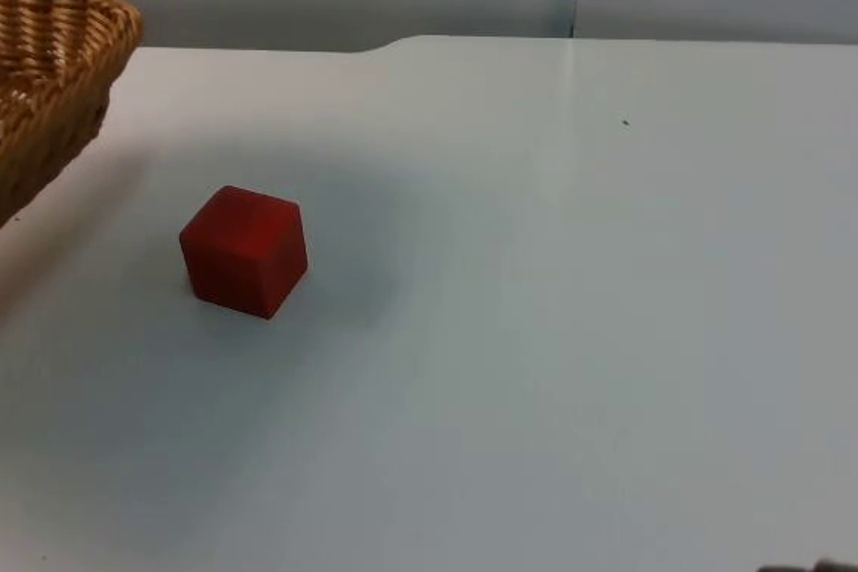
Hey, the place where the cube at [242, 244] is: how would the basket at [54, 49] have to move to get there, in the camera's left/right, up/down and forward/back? 112 millimetres right / 113 millimetres down / 30 millimetres back.
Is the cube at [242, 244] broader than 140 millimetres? No.
